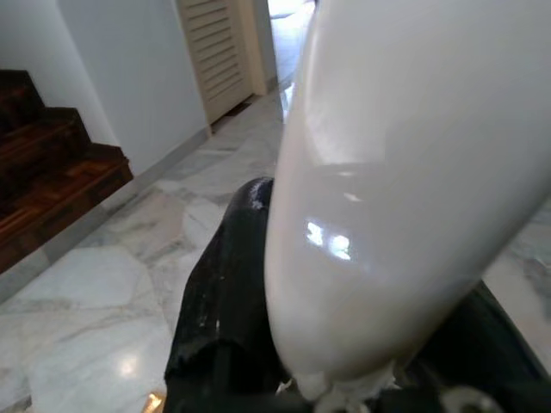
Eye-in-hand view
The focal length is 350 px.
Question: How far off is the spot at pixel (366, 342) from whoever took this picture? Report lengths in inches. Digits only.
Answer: 2.5

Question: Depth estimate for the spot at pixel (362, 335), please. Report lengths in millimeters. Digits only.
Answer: 62

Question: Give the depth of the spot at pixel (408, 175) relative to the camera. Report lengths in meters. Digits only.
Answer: 0.052

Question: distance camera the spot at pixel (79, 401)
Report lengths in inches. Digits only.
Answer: 32.9

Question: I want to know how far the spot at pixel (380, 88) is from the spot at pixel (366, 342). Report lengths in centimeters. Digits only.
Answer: 4.3

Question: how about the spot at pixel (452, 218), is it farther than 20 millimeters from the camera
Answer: Yes

